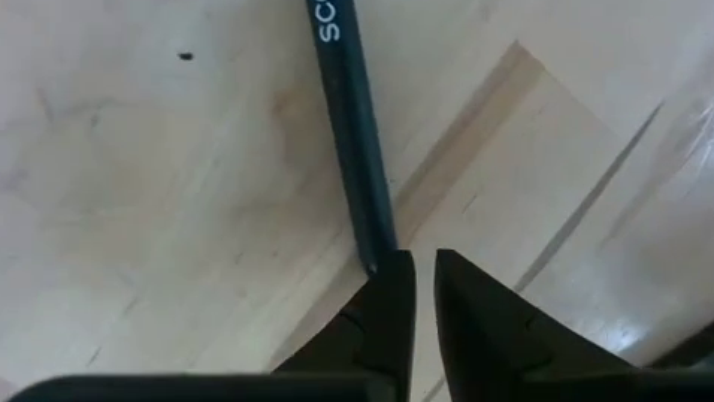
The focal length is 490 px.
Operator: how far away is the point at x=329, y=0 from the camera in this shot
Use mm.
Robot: Around 97mm
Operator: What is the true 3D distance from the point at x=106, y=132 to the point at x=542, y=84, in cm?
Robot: Around 10.0cm
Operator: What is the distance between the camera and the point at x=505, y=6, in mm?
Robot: Around 111mm
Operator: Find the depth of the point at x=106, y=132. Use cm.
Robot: Around 10.5cm
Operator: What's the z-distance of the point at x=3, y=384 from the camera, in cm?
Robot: Around 11.6cm
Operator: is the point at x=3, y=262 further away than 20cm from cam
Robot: Nope
